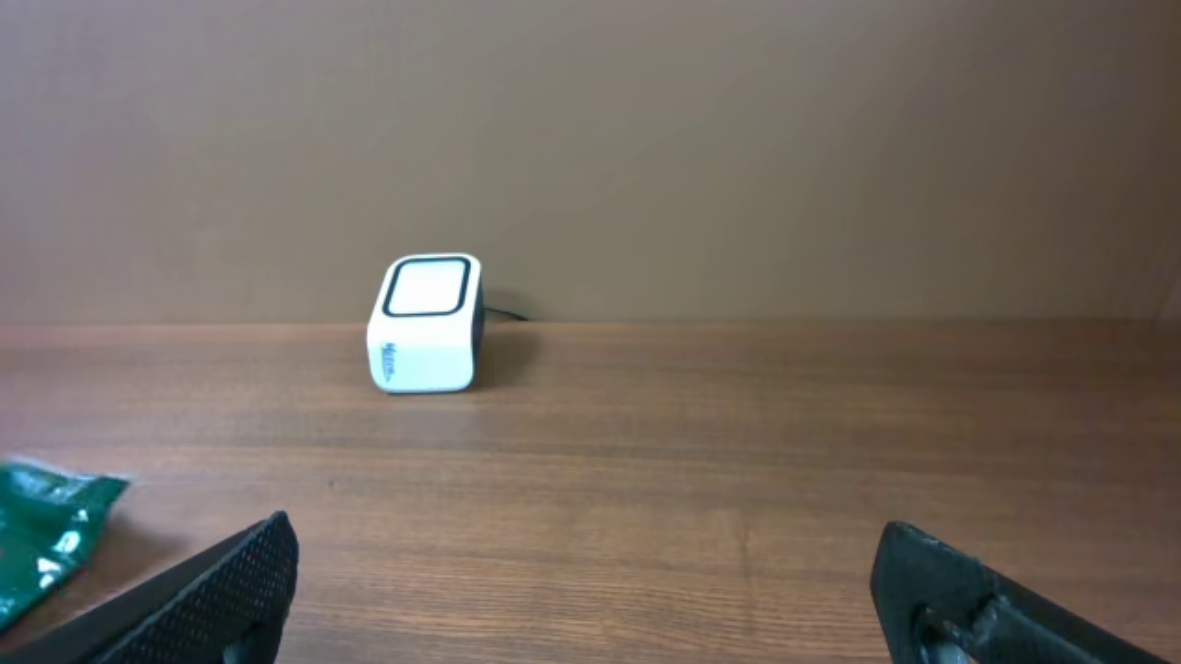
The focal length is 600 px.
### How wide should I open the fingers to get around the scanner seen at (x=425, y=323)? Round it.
About 4 in

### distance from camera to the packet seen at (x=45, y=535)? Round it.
About 14 in

